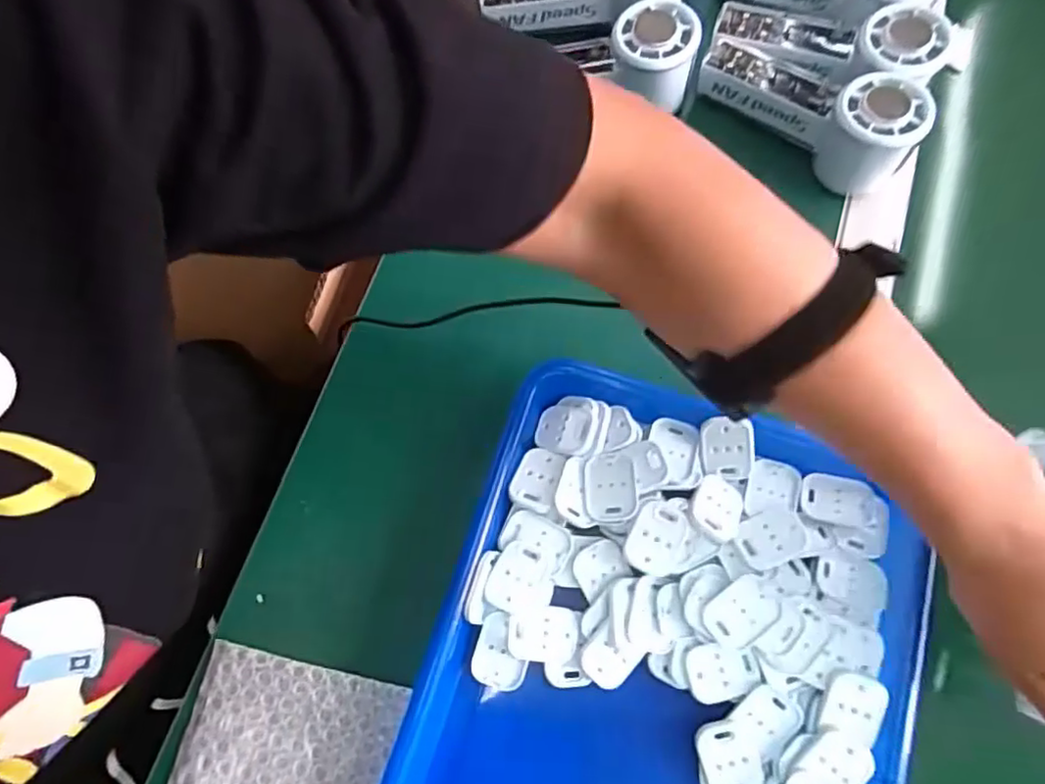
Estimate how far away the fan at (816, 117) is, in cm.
43.6
